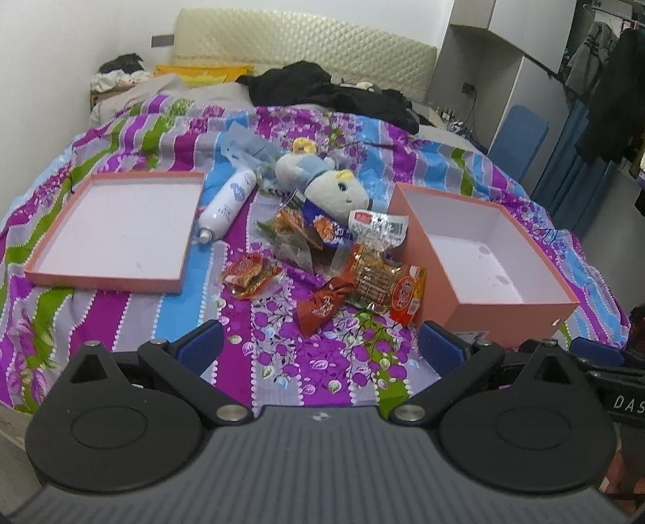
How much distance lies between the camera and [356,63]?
175.1 cm

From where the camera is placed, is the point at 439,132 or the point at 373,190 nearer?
the point at 373,190

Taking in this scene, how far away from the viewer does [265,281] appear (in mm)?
465

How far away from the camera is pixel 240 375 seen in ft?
1.116

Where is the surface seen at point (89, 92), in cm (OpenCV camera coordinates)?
(-143.5, -99.2, 123.3)

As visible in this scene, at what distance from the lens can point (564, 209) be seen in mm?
1853

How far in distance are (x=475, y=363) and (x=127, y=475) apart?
94 millimetres

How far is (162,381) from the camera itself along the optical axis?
0.233ft

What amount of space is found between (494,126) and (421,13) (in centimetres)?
100.0

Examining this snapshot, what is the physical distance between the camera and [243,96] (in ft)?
3.326

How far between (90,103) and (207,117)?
1.334m

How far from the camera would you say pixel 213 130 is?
78.2 cm

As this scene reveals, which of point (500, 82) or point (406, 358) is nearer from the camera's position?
point (406, 358)

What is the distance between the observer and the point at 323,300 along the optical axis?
1.436ft

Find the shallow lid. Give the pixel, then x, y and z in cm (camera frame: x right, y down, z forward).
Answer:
(112, 230), at (-40.8, -4.5, 48.4)

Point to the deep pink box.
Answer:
[483,258]

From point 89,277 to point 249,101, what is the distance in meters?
0.899

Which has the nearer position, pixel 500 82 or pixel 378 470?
pixel 378 470

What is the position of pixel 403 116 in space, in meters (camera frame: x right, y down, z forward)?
(0.320, -0.536, 1.065)
